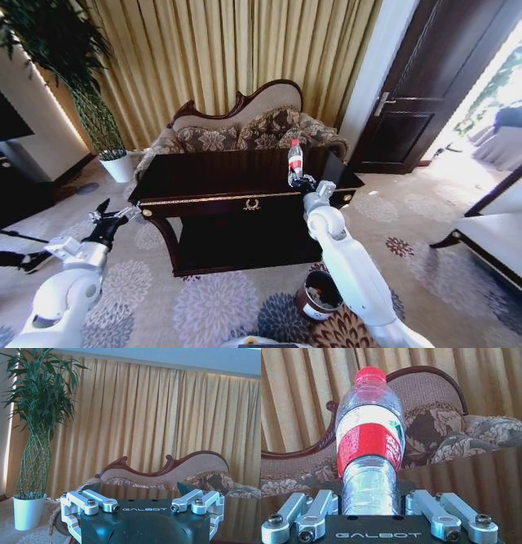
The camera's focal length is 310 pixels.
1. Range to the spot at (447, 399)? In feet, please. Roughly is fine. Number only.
6
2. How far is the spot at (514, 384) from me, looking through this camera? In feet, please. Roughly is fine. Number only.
8
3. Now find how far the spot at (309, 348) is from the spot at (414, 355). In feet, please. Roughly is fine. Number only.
3
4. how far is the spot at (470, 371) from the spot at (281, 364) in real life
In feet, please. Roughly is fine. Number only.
5
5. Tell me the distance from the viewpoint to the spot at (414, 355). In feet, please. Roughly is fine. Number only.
8
